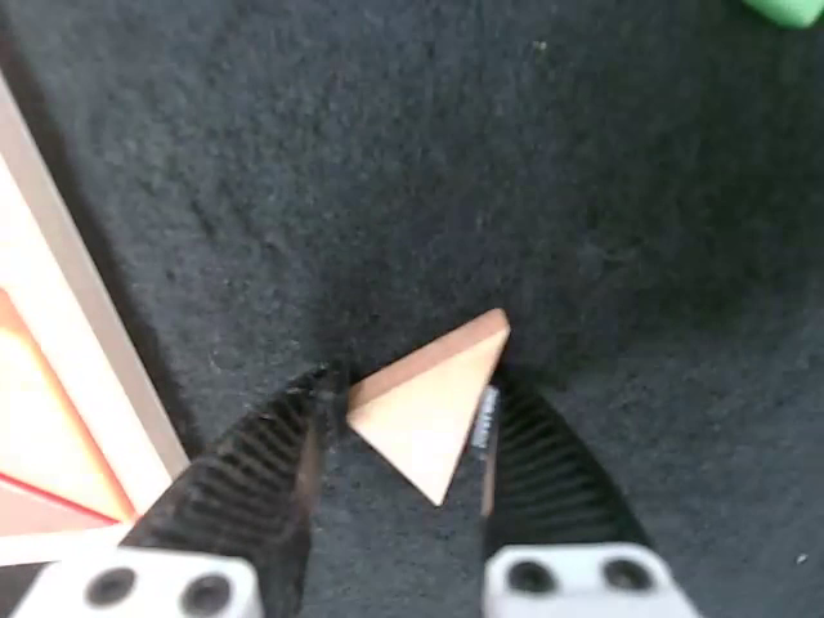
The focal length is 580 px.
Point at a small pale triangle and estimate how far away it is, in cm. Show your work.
Pixel: (425, 412)
Edges: (378, 371), (478, 411)
Size in the image = sqrt((478 - 378)**2 + (411 - 371)**2) = 108 px
Real size ~ 2.1 cm
Distance from the camera = focal length * real size / size in the image = 580 * 2.1 / 108 = 11.3 cm
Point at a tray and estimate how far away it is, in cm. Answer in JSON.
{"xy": [79, 296], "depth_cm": 9.5}
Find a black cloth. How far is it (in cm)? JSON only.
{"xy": [386, 156], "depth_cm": 8.8}
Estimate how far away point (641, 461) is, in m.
0.124
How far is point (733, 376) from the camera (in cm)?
11.1
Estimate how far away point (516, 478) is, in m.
0.094
